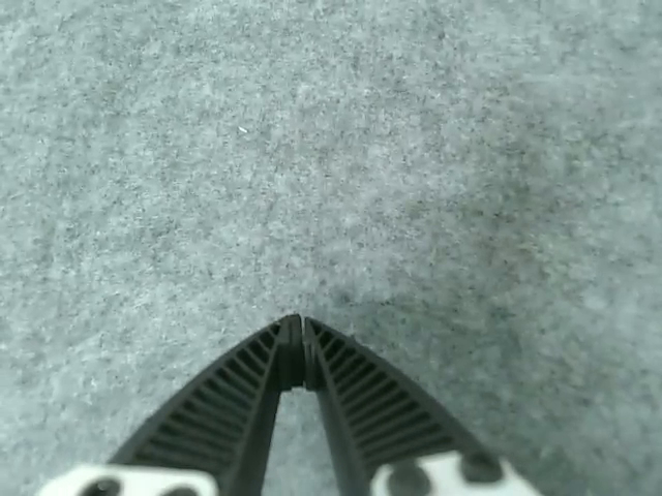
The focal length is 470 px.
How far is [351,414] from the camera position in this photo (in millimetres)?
92

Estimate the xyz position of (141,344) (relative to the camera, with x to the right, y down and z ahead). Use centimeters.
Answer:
(-6.3, 3.2, 15.7)

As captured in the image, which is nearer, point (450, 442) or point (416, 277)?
point (450, 442)

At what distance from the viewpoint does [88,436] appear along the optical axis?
0.150 m

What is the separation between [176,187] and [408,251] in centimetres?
8.8

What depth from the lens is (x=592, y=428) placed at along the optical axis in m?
0.140

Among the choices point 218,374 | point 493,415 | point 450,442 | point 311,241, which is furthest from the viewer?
point 311,241

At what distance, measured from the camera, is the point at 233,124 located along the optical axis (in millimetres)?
178

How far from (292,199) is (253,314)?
0.043m

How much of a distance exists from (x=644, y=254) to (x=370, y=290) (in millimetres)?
90

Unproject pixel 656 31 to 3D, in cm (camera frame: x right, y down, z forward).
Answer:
(12.5, -8.4, 17.8)

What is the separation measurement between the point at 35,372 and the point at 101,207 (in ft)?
0.200

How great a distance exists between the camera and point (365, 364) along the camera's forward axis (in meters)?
0.108

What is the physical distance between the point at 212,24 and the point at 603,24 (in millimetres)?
154

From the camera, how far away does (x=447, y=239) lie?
15.9 cm

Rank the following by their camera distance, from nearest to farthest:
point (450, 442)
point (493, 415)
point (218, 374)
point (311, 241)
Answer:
1. point (450, 442)
2. point (218, 374)
3. point (493, 415)
4. point (311, 241)

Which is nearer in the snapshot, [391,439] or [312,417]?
[391,439]

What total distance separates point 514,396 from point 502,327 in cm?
2.1

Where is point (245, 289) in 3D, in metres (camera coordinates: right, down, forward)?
(-0.029, 0.014, 0.160)

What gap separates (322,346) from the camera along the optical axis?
0.122m

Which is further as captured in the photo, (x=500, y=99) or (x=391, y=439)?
(x=500, y=99)

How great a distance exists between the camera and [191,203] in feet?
0.561

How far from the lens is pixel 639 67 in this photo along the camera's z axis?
0.569ft
